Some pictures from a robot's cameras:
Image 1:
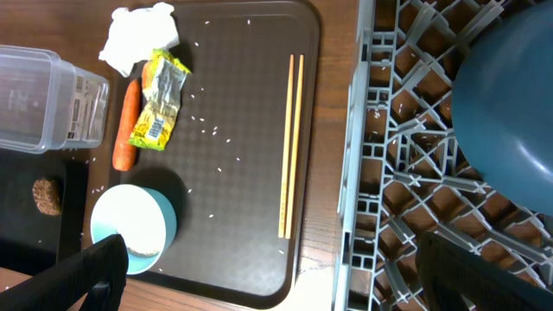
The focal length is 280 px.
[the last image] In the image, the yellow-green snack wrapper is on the left.
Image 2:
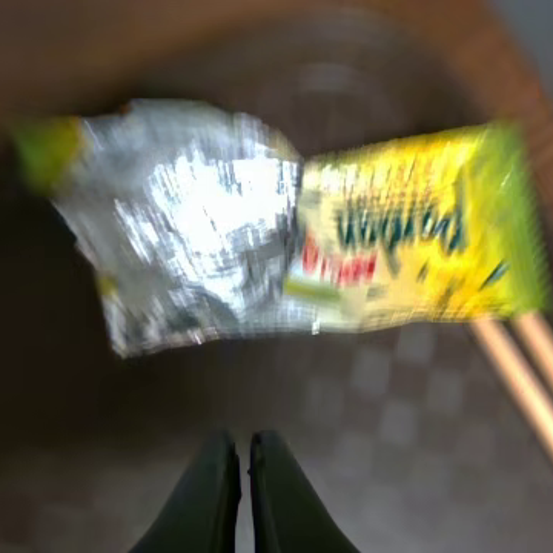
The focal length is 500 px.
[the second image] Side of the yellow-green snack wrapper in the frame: right.
